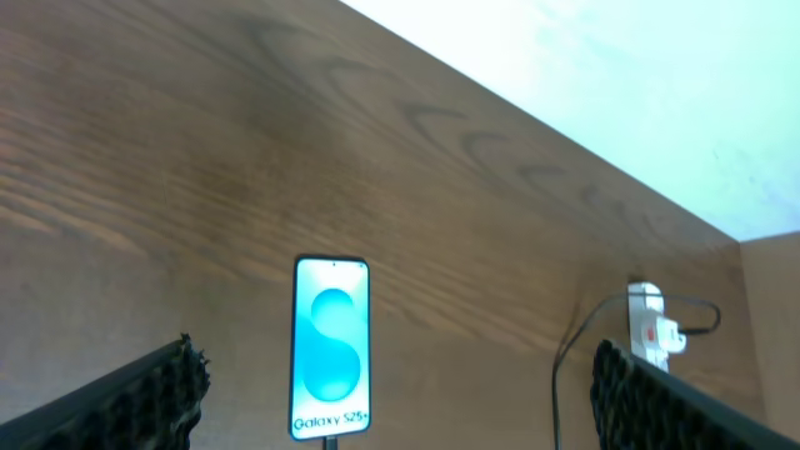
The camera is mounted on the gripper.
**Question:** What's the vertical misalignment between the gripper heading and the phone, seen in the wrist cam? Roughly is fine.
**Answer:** Roughly 8 in down.

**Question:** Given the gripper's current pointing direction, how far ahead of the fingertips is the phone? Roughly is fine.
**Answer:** Estimated 8 in.

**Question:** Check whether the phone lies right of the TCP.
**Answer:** No

